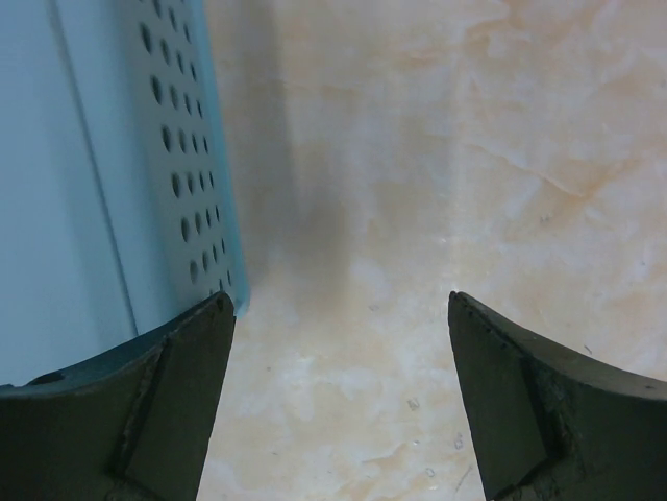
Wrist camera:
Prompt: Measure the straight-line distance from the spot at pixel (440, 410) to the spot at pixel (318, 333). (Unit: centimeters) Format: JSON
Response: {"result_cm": 8.4}

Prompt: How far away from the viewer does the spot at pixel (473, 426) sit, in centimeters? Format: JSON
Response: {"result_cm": 11.9}

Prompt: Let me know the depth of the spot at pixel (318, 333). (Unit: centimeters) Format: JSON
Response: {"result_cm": 21.2}

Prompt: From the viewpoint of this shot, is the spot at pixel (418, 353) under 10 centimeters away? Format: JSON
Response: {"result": false}

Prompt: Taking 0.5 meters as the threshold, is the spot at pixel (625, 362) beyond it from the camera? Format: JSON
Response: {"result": false}

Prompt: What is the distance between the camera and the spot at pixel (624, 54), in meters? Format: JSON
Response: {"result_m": 0.196}

